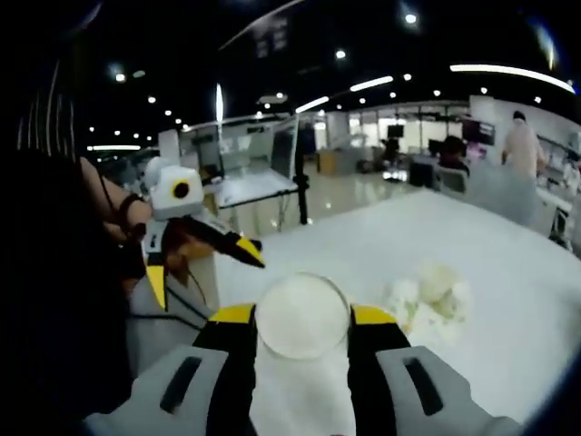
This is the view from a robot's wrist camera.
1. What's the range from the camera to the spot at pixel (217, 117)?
Roughly 4.592 m
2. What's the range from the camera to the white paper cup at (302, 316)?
Roughly 0.093 m
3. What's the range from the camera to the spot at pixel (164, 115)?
Roughly 3.880 m
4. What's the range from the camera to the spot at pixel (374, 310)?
Roughly 0.096 m
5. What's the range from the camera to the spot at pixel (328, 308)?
Roughly 0.096 m
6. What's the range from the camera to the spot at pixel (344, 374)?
Roughly 0.211 m
